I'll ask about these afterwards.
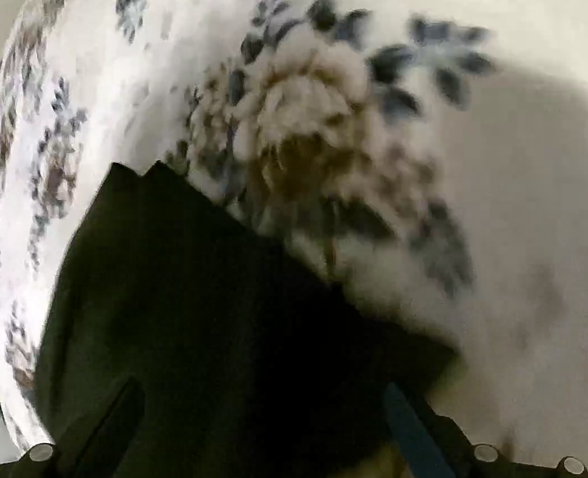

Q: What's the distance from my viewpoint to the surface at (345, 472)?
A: 15.7 cm or so.
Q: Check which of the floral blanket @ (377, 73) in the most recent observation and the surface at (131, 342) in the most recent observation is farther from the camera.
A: It would be the surface at (131, 342) in the most recent observation.
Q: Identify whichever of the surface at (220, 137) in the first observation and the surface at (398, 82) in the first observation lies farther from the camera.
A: I think the surface at (220, 137) in the first observation.
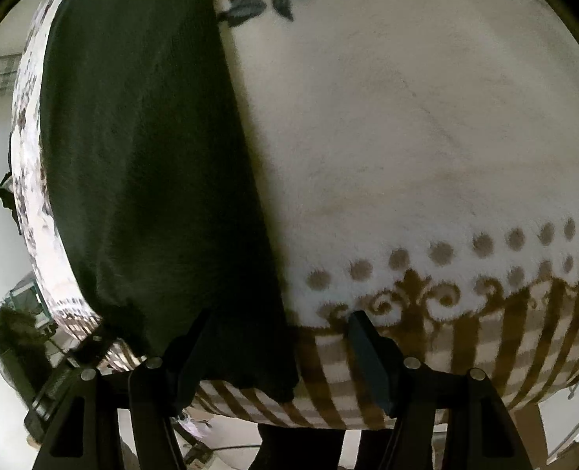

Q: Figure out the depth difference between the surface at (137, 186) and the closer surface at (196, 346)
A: Around 4.0 cm, I think.
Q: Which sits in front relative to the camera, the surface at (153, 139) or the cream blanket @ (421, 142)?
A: The closer one is the cream blanket @ (421, 142).
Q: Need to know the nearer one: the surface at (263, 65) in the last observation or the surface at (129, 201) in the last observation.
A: The surface at (263, 65) in the last observation is closer.
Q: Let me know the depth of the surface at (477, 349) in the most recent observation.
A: Its depth is about 9.8 cm.
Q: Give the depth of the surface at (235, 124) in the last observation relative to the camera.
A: It's 10.9 cm away.
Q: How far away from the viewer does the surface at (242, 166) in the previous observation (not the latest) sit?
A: 20.7 cm.
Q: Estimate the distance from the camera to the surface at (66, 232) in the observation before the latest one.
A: It's 34.0 cm away.
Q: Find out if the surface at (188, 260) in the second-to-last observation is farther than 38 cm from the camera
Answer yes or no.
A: No
